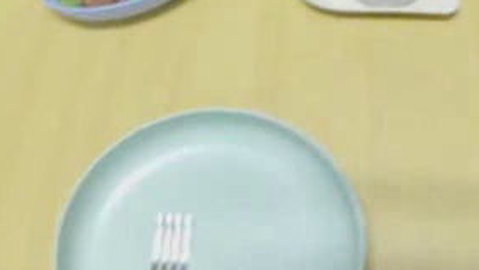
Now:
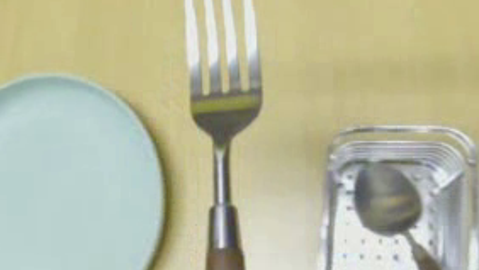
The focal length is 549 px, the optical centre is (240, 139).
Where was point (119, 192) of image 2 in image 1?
[309, 244]
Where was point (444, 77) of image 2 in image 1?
out of view
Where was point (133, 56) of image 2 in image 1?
[314, 106]
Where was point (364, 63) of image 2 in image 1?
out of view
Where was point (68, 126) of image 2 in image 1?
[248, 167]
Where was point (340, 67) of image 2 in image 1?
out of view
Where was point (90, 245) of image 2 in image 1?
out of view
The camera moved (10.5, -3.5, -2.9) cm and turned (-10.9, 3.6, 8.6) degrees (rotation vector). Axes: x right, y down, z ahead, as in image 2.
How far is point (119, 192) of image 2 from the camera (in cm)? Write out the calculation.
Match in image 1: (309, 244)
Lens distortion: too large to triangulate
Estimated depth: about 36.4 cm
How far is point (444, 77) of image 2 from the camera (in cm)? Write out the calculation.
Match in image 1: out of view, so can't triangulate
Estimated depth: about 34.8 cm
